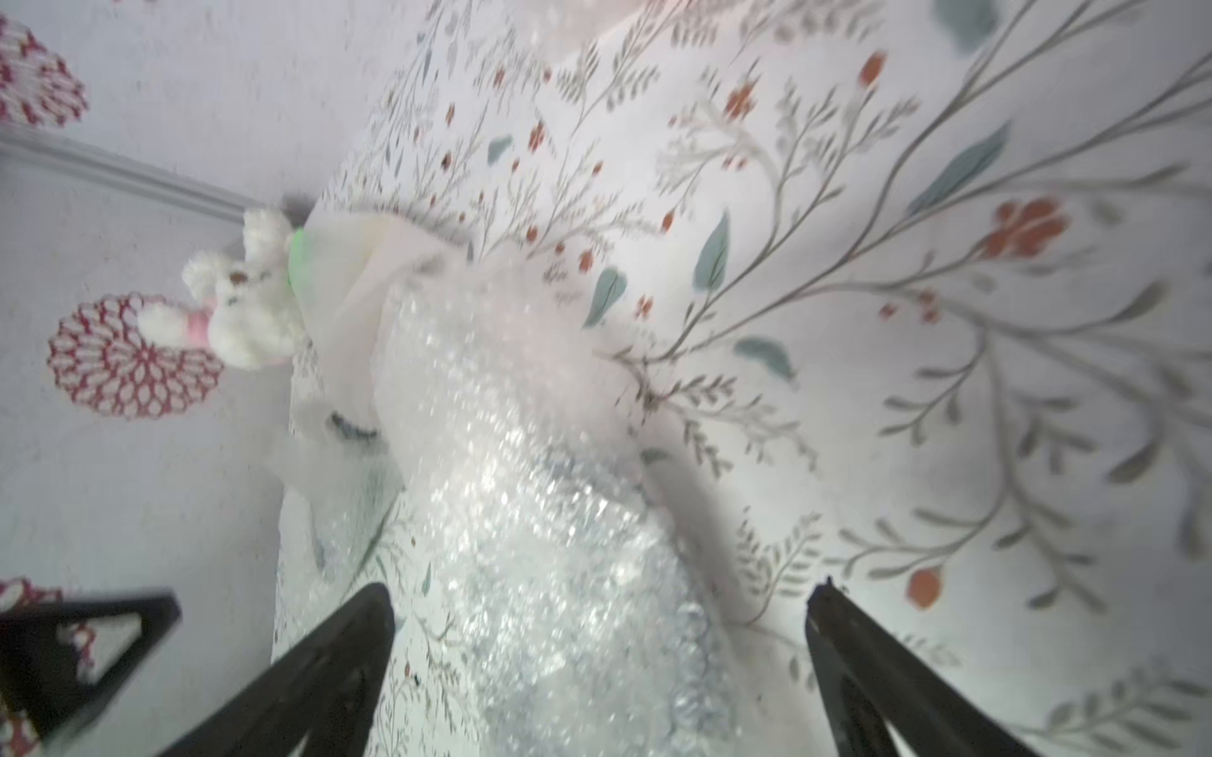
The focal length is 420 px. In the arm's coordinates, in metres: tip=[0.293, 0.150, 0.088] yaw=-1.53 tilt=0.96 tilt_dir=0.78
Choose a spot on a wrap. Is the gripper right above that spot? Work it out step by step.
Wrap: pixel (526, 491)
Going straight down, the gripper lands at: (757, 556)
Offset right in the picture ≈ -0.082 m
Offset up in the picture ≈ 0.019 m
Picture right, in the arm's axes = (cos(yaw), sin(yaw)) = (cos(-1.53), sin(-1.53)) = (0.041, -0.999)
Picture up, in the arm's axes = (-sin(yaw), cos(yaw)) = (0.999, 0.041)
Move = offset right · picture right + offset up · picture up = -0.082 · (0.041, -0.999) + 0.019 · (0.999, 0.041) = (0.016, 0.083) m
New position = tip + move = (0.293, 0.150) + (0.016, 0.083) = (0.309, 0.233) m
Distance to move = √(0.016² + 0.083²) = 0.085 m
Lined up (within 0.02 m)? 0.085 ≥ 0.02, so no
